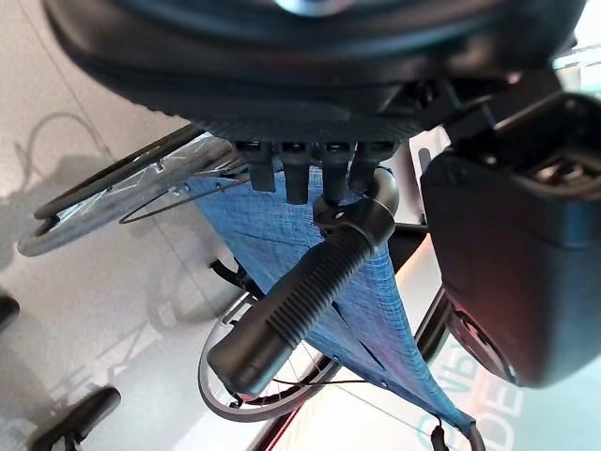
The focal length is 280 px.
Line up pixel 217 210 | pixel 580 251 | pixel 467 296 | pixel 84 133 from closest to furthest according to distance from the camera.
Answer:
1. pixel 580 251
2. pixel 467 296
3. pixel 217 210
4. pixel 84 133

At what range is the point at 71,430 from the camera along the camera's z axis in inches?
21.46

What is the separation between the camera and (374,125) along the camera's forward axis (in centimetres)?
6.6

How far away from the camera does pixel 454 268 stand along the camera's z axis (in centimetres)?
7.7

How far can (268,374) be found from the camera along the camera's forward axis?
0.10m

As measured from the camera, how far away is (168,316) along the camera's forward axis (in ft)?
2.23

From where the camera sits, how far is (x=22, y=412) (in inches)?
19.81

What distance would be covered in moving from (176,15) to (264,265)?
414mm

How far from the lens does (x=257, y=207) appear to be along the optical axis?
33.1 cm

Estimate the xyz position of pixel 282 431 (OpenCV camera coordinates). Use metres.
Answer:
(-0.117, 0.663, 0.963)

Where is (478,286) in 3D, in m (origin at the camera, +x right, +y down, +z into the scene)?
(0.040, 0.013, 0.071)

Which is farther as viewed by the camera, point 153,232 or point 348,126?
point 153,232

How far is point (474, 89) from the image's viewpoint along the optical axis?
51 mm

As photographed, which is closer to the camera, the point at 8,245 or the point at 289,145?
the point at 289,145

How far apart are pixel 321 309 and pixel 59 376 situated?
2.304 ft

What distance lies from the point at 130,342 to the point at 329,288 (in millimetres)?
694

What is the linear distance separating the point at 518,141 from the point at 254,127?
0.187ft

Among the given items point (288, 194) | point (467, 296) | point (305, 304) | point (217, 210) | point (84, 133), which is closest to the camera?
point (467, 296)

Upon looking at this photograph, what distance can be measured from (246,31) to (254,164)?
0.227 ft

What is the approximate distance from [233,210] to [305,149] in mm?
307

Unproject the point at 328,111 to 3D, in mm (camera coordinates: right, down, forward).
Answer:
(2, -26, 59)

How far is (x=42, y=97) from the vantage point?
49.4cm
